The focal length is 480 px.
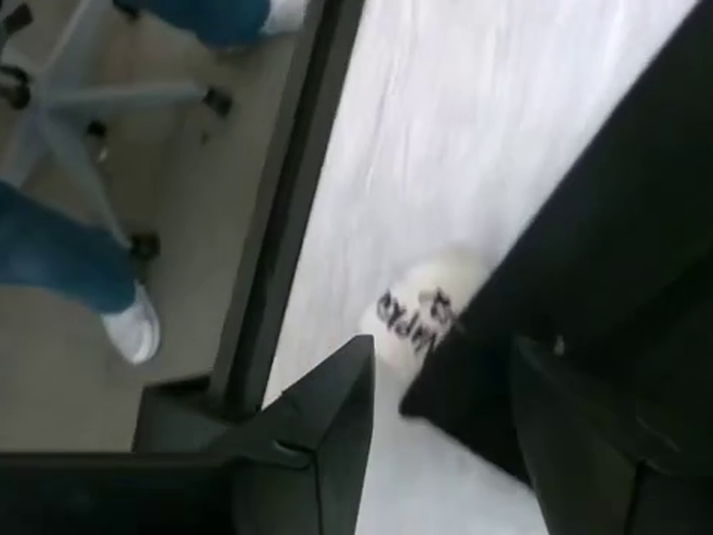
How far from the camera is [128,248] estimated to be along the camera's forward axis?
95.0 centimetres

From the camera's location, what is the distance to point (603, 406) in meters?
0.069

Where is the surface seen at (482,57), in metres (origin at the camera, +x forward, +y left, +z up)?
(0.122, -0.033, 0.055)

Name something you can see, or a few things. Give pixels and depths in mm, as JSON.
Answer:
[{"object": "small white tag", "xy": [418, 315], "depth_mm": 123}]

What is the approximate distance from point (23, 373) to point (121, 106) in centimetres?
57.9

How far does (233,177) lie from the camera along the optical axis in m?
0.930

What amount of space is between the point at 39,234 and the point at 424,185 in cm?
75.6

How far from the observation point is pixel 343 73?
13.8 cm

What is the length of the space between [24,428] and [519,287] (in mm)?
1189

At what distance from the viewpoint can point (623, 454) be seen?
5.9 cm

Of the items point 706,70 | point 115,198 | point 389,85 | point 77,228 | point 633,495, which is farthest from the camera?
point 115,198

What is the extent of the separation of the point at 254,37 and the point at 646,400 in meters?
0.951

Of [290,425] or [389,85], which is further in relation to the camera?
[389,85]

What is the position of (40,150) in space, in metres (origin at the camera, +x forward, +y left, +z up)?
(0.996, 0.615, 0.228)

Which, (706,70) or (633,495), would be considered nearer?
(633,495)

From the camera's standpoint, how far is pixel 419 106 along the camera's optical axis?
12.7 centimetres

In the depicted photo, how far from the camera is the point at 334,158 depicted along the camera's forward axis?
133mm

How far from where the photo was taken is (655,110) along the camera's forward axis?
0.339ft
